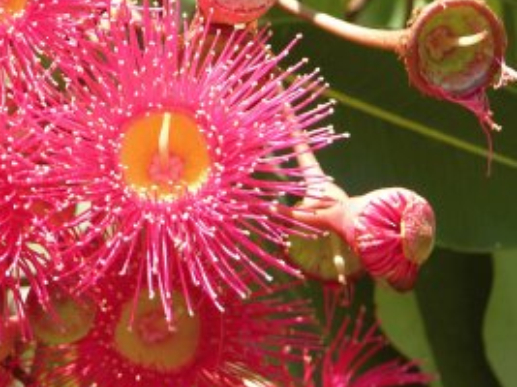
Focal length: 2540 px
Let me know the depth of pixel (260,347). Give it in mm. A rough figure will do.
About 363mm from the camera.
What's the depth to pixel (0,300)? Give it in mm. A rough figure will do.
About 350mm from the camera.
How far does the yellow stamen disc at (157,333) lie from the point of view of this shot? Give it in mm. A rough figure will do.
358mm, roughly.
